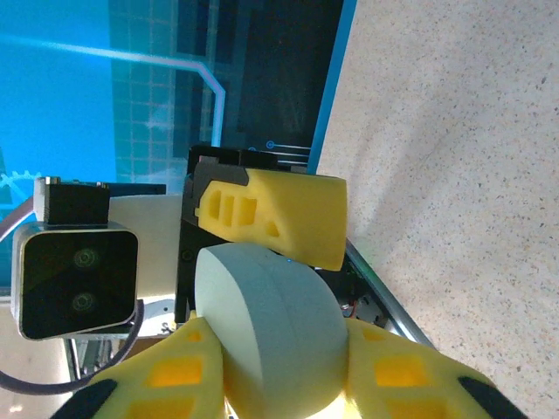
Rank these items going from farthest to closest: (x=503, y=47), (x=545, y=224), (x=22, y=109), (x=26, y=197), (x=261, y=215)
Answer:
(x=26, y=197) → (x=22, y=109) → (x=503, y=47) → (x=545, y=224) → (x=261, y=215)

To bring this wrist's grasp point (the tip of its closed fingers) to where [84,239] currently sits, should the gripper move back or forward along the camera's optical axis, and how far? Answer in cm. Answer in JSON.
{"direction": "forward", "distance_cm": 3.8}

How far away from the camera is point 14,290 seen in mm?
123

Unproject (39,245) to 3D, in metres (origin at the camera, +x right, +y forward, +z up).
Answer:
(-0.086, 0.121, -0.012)

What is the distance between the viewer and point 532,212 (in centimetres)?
29.8

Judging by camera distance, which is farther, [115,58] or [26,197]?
[26,197]

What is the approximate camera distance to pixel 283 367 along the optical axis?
0.230 ft

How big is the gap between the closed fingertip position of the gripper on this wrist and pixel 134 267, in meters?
0.08

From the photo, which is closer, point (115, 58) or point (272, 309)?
point (272, 309)

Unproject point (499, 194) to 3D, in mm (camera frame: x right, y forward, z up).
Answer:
(212, 329, 18)

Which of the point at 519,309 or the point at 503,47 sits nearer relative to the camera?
the point at 519,309

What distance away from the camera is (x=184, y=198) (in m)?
0.15

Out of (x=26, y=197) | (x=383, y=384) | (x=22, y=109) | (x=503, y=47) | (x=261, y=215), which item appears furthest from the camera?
(x=26, y=197)

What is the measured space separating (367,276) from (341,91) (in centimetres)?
34.1

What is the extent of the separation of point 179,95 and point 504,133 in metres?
0.55

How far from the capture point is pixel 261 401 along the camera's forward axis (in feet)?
0.23

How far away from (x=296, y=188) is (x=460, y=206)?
0.33 metres

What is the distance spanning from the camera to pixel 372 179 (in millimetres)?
534

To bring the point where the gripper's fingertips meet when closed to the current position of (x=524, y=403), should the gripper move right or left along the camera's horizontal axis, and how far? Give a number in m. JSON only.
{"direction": "right", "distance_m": 0.037}

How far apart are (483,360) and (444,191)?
18.2cm

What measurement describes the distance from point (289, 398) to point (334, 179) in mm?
68

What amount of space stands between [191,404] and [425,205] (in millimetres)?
413

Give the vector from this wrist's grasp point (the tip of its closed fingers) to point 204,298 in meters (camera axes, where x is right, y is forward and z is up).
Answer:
(-0.022, 0.000, 0.011)

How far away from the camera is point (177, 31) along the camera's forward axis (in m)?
0.61

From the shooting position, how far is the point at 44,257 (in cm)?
12.3

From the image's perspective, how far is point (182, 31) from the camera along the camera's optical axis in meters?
0.61

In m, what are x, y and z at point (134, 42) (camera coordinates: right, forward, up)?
(-0.257, 0.597, 0.301)
